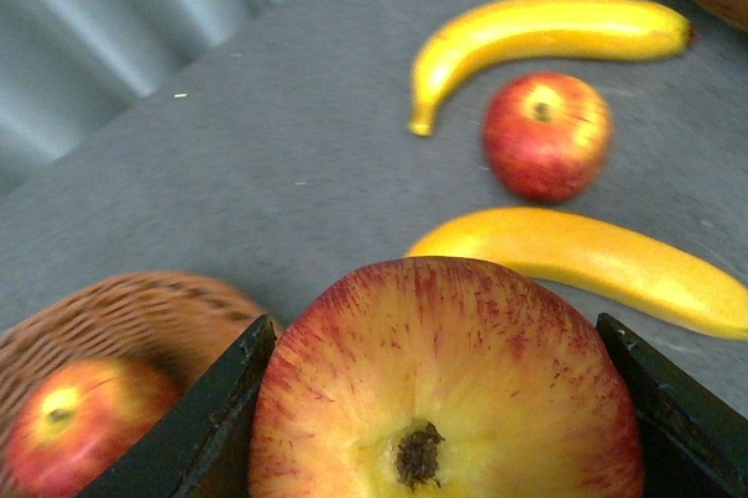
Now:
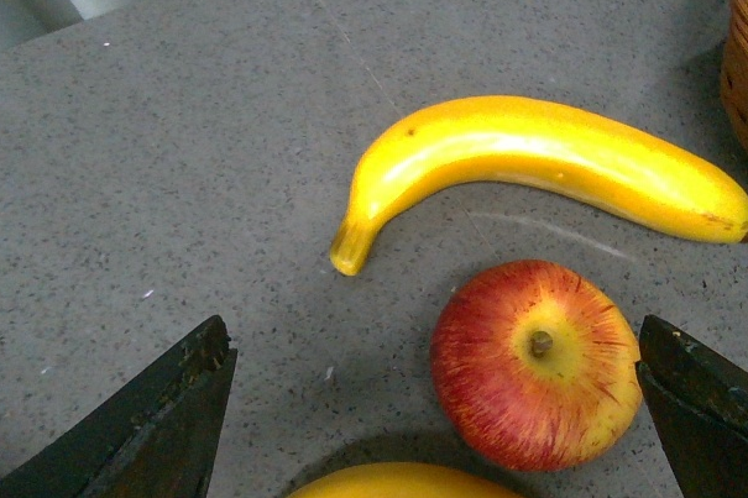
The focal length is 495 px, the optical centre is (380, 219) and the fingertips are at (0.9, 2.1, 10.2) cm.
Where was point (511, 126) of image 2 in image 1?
[509, 16]
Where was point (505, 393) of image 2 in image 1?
[523, 135]
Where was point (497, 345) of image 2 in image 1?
[514, 114]
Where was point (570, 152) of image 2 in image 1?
[551, 21]
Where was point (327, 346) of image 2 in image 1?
[419, 180]
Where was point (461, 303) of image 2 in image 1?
[491, 104]
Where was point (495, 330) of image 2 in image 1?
[510, 107]
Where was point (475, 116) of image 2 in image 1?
[484, 17]
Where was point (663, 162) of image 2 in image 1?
[614, 9]
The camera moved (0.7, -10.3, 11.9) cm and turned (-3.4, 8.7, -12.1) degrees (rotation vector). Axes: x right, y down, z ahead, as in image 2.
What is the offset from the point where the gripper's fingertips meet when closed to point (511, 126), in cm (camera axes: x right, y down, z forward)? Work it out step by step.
Same point in image 1: (509, 16)
Lens distortion: small
Without the rotation = (509, 16) rotated by (3.4, -8.7, 12.1) degrees = (476, 12)
Parallax in y = 12 - 126 = -114 px
Pixels from centre = 12 - 219 = -207 px
Depth = (focal length * move down - pixels from centre * move ahead) / parallax = (495 * (-10.3) - (-207) * 11.9) / (-114) = (-5098.5 - (-2463.3)) / (-114) = -2635.2 / (-114) = 23.1 cm
Right of the camera = (x - centre x) * depth / focal length = (511 - 380) * 23.1 / 495 = 6.1 cm
Down from the camera = (y - centre y) * depth / focal length = (126 - 219) * 23.1 / 495 = -4.3 cm
Offset = (right, down, depth) - fingertips = (6.1, -4.3, 23.1) - (0.9, 2.1, 10.2) = (5.2, -6.4, 12.9) cm
Between the fingers? no
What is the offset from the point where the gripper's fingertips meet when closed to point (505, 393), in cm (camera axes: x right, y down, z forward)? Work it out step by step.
Same point in image 1: (523, 135)
Lens distortion: small
Without the rotation = (523, 135) rotated by (3.4, -8.7, 12.1) degrees = (463, 131)
Parallax in y = 131 - 393 = -262 px
Pixels from centre = 131 - 219 = -88 px
Depth = (focal length * move down - pixels from centre * move ahead) / parallax = (495 * (-10.3) - (-88) * 11.9) / (-262) = (-5098.5 - (-1047.2)) / (-262) = -4051.3 / (-262) = 15.5 cm
Right of the camera = (x - centre x) * depth / focal length = (505 - 380) * 15.5 / 495 = 3.9 cm
Down from the camera = (y - centre y) * depth / focal length = (393 - 219) * 15.5 / 495 = 5.4 cm
Offset = (right, down, depth) - fingertips = (3.9, 5.4, 15.5) - (0.9, 2.1, 10.2) = (3.0, 3.3, 5.3) cm
Between the fingers? no
